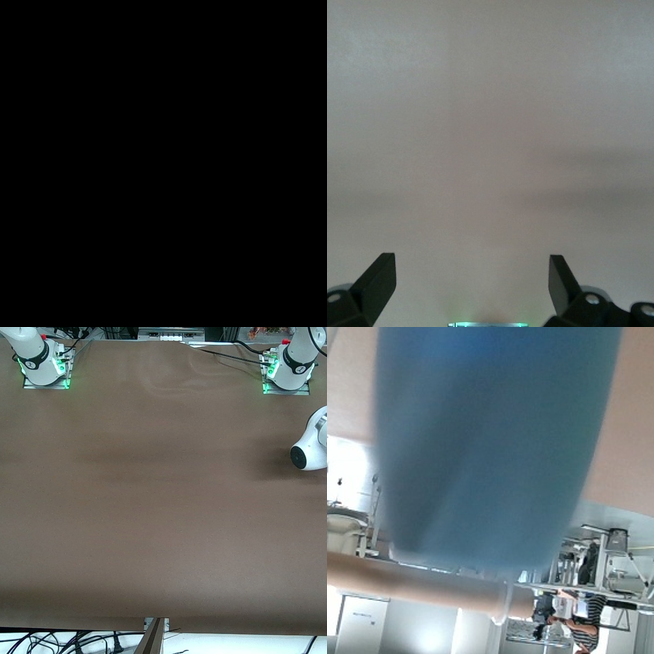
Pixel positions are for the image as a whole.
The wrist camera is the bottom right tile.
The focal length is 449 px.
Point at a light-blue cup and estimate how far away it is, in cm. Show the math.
Pixel: (488, 407)
Edge pixels: (376, 396), (603, 416)
Size in pixels = sqrt((603 - 376)^2 + (416 - 396)^2) = 228 px
Actual size: about 7.4 cm
Distance from the camera = focal length * actual size / size in pixels = 449 * 7.4 / 228 = 14.6 cm
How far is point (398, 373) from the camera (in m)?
0.143
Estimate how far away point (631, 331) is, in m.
0.269
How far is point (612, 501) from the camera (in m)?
0.697
